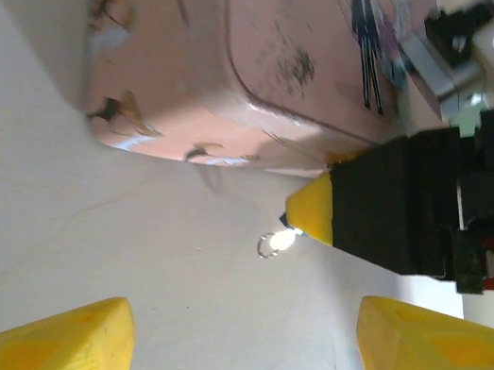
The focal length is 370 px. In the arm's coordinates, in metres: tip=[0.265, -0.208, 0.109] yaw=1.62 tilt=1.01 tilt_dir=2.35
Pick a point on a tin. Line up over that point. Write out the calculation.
Tin: pixel (219, 65)
Going straight down, the gripper lands at: (75, 286)
Offset right in the picture ≈ 0.000 m
Offset up in the picture ≈ 0.070 m
Picture right, in the arm's axes = (cos(yaw), sin(yaw)) = (cos(1.62), sin(1.62)) = (-0.049, 0.999)
Picture up, in the arm's axes = (-sin(yaw), cos(yaw)) = (-0.999, -0.049)
Move = offset right × picture right + offset up × picture up = 0.000 × (-0.049, 0.999) + 0.070 × (-0.999, -0.049) = (-0.070, -0.003) m
Goal = tip + move = (0.265, -0.208) + (-0.070, -0.003) = (0.195, -0.211) m
Length of the move = √((-0.070)² + (-0.003)²) = 0.070 m
Lined up before the move (within 0.02 m)? 0.070 ≥ 0.02, so no
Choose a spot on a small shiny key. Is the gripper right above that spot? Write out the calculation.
Small shiny key: pixel (278, 243)
Going straight down, the gripper lands at: (75, 286)
Offset right in the picture ≈ 0.141 m
Offset up in the picture ≈ 0.014 m
Picture right, in the arm's axes = (cos(yaw), sin(yaw)) = (cos(1.62), sin(1.62)) = (-0.049, 0.999)
Picture up, in the arm's axes = (-sin(yaw), cos(yaw)) = (-0.999, -0.049)
Move = offset right × picture right + offset up × picture up = 0.141 × (-0.049, 0.999) + 0.014 × (-0.999, -0.049) = (-0.021, 0.140) m
Goal = tip + move = (0.265, -0.208) + (-0.021, 0.140) = (0.244, -0.068) m
Length of the move = √((-0.021)² + 0.140²) = 0.142 m
Lined up (within 0.02 m)? 0.142 ≥ 0.02, so no
